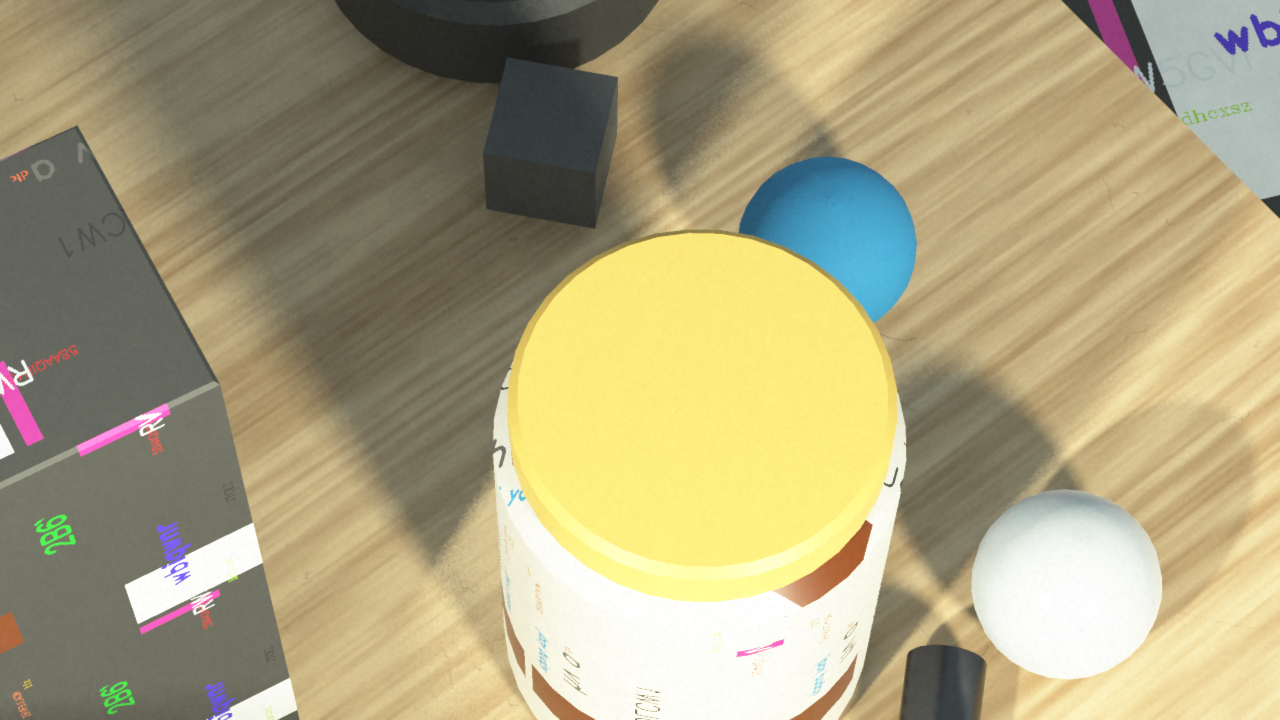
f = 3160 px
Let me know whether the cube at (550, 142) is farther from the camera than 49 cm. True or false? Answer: True
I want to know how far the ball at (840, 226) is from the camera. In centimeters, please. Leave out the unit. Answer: 73.4
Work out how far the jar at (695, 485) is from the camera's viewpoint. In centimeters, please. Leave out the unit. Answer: 61.4
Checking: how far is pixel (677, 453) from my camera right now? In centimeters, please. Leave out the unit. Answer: 61.7
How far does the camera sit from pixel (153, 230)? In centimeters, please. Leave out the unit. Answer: 77.8
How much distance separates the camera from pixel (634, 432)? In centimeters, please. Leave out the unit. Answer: 61.9
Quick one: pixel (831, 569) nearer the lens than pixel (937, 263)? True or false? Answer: True
